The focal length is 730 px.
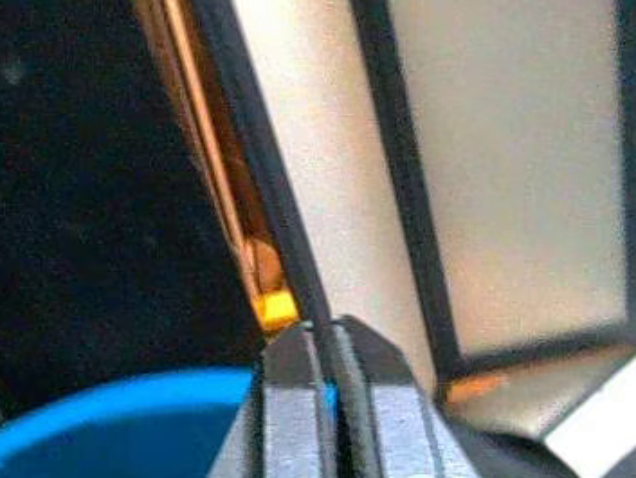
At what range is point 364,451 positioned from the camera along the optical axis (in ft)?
0.26

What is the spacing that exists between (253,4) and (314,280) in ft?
0.94

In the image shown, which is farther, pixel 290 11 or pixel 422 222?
pixel 422 222

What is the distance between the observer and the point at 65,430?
28.1cm

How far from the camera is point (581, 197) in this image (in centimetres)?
96.1

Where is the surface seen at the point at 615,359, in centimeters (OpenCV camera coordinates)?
(42.6, 17.5, 109.5)

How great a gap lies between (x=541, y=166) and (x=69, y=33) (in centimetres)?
72.0

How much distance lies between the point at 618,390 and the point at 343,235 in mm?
488

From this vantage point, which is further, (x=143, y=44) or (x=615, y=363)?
(x=615, y=363)

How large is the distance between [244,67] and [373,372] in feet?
2.02

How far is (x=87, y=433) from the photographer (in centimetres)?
28.4

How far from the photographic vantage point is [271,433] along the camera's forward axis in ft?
0.26

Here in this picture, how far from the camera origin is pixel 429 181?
3.069 ft

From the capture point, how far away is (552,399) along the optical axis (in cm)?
106.9

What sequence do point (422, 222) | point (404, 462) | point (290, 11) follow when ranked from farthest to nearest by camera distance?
point (422, 222) → point (290, 11) → point (404, 462)

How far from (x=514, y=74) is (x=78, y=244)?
653 mm

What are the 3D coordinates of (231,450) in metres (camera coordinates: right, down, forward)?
(-0.009, 0.023, 0.078)

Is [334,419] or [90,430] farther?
[90,430]

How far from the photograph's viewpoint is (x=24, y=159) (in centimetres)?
30.4

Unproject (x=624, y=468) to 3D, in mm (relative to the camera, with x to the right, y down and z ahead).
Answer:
(376, 284, 936)

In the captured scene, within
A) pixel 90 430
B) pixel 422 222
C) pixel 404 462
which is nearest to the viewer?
pixel 404 462

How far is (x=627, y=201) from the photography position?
99.8cm

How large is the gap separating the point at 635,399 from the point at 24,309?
0.92m
